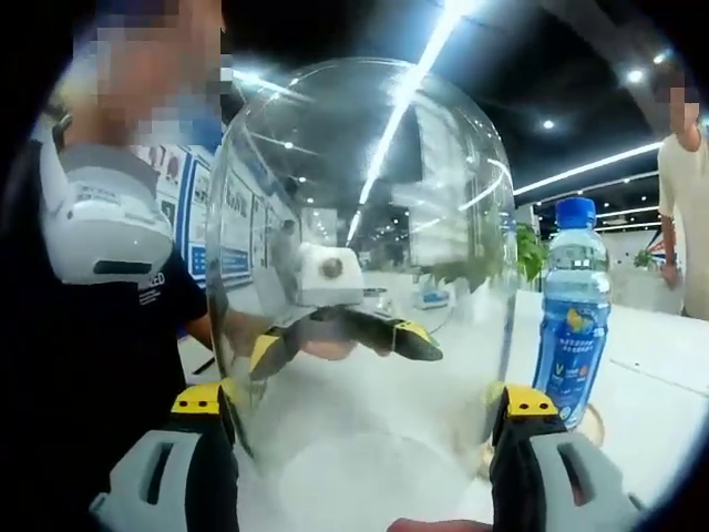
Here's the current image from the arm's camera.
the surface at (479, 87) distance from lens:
179 centimeters
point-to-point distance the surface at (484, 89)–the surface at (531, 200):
319 centimeters
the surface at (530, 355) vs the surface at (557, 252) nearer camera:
the surface at (557, 252)
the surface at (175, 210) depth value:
134 centimeters
